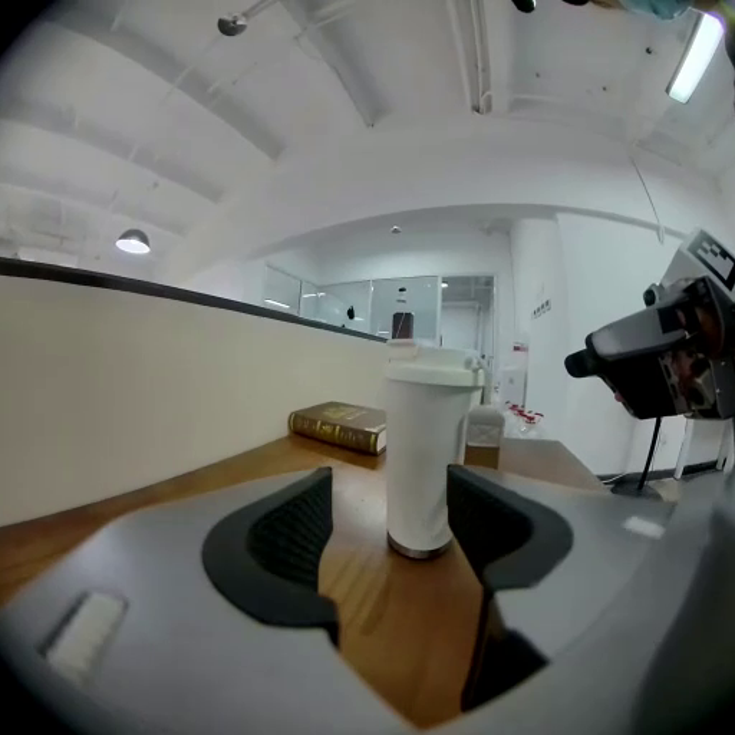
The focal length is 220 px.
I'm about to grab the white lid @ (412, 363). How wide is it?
Approximately 24 mm.

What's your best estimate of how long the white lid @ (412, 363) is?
Approximately 68 mm.

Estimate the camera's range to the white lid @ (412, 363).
Approximately 152 mm.

